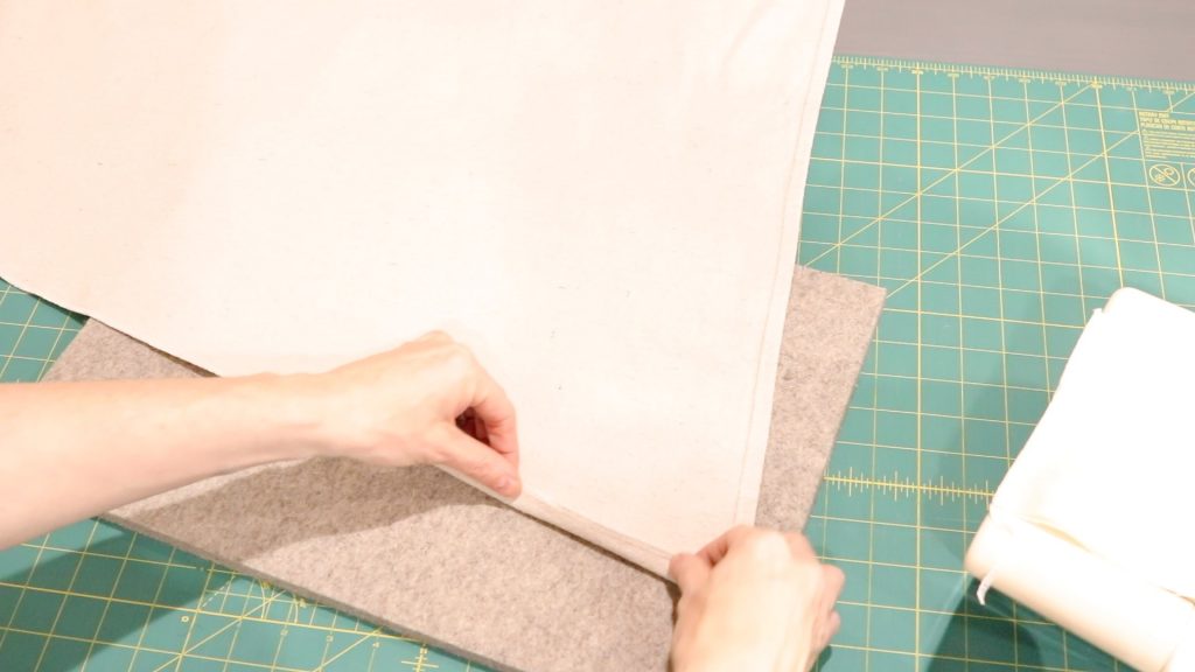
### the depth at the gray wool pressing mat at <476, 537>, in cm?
68.5

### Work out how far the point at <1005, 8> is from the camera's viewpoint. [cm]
88.2

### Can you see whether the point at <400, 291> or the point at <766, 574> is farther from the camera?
point at <400, 291>

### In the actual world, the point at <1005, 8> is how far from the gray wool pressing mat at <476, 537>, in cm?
54.3

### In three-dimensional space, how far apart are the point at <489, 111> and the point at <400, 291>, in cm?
13.5

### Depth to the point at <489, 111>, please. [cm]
78.0

